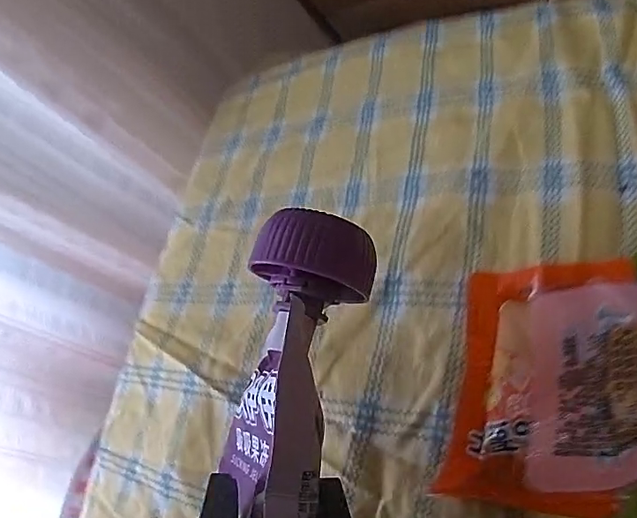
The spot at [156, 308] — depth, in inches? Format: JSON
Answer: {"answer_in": 10.9}
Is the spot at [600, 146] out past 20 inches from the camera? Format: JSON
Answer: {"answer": false}
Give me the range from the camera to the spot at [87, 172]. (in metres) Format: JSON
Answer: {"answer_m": 0.332}
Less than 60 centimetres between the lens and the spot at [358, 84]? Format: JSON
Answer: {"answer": true}
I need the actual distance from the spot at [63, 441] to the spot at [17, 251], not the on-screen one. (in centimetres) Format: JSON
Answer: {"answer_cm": 19.3}
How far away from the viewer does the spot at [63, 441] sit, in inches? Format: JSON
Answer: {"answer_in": 17.6}
